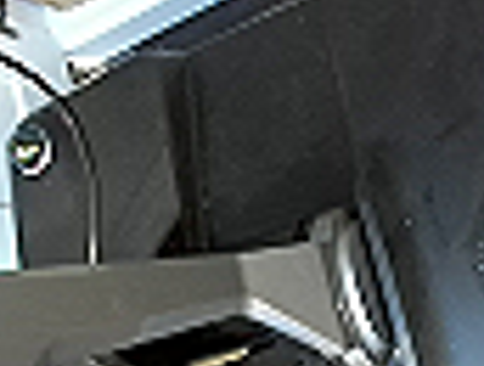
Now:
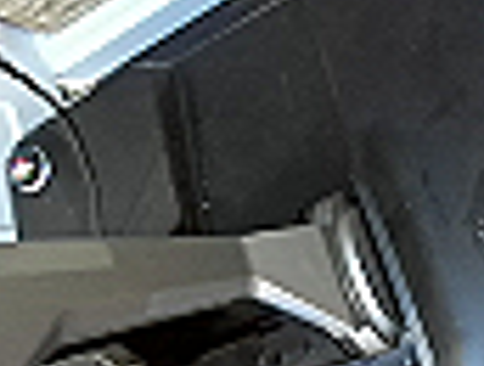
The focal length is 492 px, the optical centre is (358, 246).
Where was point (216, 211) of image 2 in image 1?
[216, 211]
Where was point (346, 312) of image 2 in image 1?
[339, 334]
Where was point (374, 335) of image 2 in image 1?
[364, 356]
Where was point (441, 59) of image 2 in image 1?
[454, 78]
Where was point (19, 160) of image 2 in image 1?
[23, 139]
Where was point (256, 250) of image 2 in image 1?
[251, 267]
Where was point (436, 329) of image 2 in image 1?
[425, 351]
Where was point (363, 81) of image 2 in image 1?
[373, 93]
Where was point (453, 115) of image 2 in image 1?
[461, 137]
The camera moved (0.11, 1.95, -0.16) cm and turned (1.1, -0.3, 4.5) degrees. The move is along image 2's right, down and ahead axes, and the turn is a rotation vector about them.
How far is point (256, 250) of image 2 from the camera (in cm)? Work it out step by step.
Same point in image 1: (251, 267)
Lens distortion: small
With the camera's turn undone = (251, 267) rotated by (-1.1, 0.3, -4.5) degrees = (256, 285)
Parallax in y = 285 - 250 = 35 px
Pixels from centre = 285 - 246 = 39 px
Depth = (focal length * move down - pixels from centre * move ahead) / parallax = (492 * 1.95 - 39 * (-0.16)) / 35 = (959.4 - (-6.24)) / 35 = 965.64 / 35 = 27.6 cm
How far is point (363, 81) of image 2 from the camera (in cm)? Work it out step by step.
Same point in image 1: (373, 93)
Lens distortion: small
With the camera's turn undone = (373, 93) rotated by (-1.1, 0.3, -4.5) degrees = (364, 102)
Parallax in y = 102 - 81 = 21 px
Pixels from centre = 102 - 246 = -144 px
Depth = (focal length * move down - pixels from centre * move ahead) / parallax = (492 * 1.95 - (-144) * (-0.16)) / 21 = (959.4 - 23.04) / 21 = 936.36 / 21 = 44.6 cm
